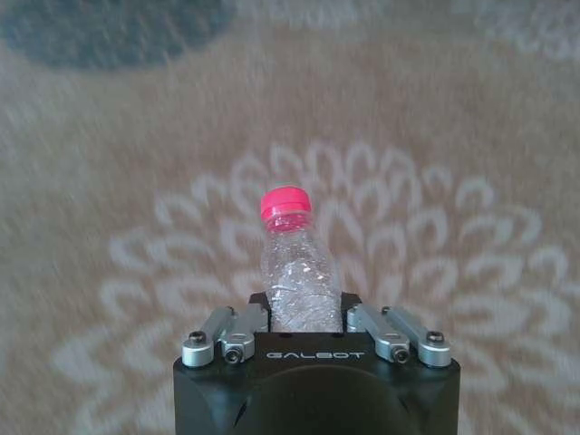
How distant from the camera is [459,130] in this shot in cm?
43.0

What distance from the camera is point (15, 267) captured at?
0.986 feet

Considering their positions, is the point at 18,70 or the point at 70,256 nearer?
the point at 70,256

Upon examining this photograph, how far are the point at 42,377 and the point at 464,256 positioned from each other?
13.93 inches

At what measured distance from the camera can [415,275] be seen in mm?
308

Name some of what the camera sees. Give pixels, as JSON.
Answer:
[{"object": "clear plastic bottle", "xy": [296, 273]}]

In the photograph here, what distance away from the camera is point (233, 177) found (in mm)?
372

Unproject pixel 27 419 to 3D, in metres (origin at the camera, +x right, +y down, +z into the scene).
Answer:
(-0.172, 0.133, 0.234)

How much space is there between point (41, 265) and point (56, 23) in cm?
45.1

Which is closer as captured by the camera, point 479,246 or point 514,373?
point 514,373

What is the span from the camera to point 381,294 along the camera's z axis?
0.297 m

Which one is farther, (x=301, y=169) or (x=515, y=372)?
(x=301, y=169)

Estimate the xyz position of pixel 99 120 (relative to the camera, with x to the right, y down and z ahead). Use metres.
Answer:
(-0.221, -0.118, 0.419)

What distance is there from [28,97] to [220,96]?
0.785 feet

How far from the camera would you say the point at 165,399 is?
0.245m

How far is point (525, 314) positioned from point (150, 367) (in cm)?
30.1

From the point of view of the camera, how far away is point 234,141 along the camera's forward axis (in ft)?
1.328

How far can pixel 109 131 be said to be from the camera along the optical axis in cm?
40.8
